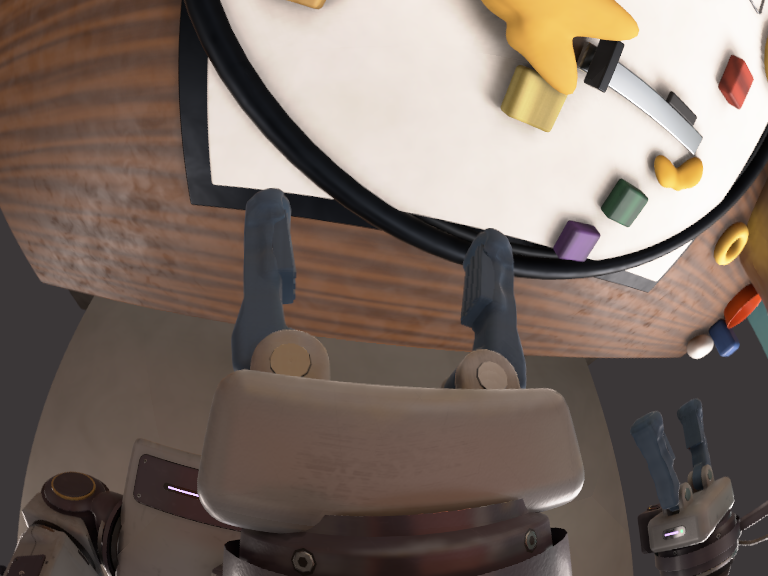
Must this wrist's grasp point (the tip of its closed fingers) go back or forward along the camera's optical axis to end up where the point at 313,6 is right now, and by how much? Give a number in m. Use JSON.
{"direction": "forward", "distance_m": 0.052}

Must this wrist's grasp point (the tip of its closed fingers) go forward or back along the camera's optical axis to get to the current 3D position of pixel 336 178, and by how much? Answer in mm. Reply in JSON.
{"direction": "forward", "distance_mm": 197}

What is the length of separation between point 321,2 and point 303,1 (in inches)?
0.61

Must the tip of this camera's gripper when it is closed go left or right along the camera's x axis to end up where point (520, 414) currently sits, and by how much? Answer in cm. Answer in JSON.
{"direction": "right", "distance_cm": 2.6}

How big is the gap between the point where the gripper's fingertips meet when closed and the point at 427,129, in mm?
224

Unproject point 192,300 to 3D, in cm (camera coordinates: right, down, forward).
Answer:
(-38.3, 2.5, 53.5)

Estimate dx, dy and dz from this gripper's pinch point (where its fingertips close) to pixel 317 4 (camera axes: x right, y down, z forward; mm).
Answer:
(-54, -207, 51)

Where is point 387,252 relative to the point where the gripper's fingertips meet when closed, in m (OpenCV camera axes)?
(0.005, -0.029, 0.338)

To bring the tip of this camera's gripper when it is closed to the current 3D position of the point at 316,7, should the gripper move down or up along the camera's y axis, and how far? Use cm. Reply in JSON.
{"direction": "up", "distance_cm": 20.7}

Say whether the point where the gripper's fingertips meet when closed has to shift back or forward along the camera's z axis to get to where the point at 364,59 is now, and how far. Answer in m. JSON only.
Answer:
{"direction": "forward", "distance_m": 0.112}

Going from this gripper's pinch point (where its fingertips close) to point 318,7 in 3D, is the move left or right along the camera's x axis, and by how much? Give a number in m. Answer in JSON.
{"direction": "left", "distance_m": 0.055}

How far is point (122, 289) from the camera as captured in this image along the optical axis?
0.51m

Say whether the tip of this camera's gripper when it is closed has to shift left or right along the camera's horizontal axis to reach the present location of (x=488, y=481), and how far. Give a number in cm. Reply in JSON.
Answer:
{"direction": "right", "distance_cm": 1.7}

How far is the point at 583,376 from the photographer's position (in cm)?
171.0

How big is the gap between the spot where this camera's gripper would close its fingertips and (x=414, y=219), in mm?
267

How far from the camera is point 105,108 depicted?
0.24 meters

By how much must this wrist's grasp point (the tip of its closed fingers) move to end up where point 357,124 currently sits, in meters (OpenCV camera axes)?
(-0.027, -0.143, 0.163)

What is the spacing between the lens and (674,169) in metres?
0.27
